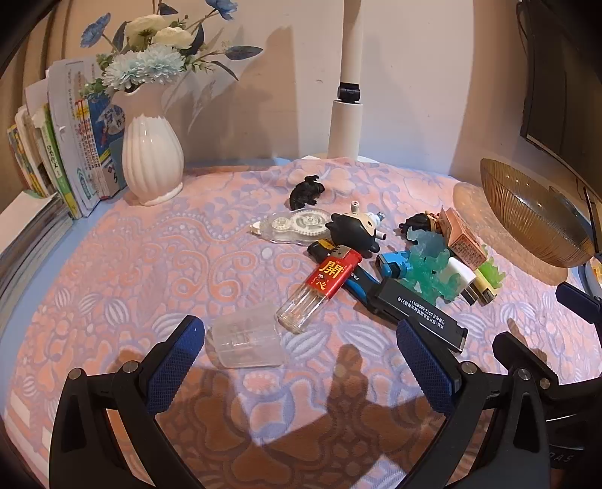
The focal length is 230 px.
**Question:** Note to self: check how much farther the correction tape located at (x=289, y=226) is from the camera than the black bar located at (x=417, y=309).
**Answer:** 7.6 cm

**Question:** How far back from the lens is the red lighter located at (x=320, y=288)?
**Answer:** 15.9 cm

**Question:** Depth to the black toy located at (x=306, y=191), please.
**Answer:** 25.2 cm

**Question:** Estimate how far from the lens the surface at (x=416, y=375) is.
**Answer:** 8.1 cm

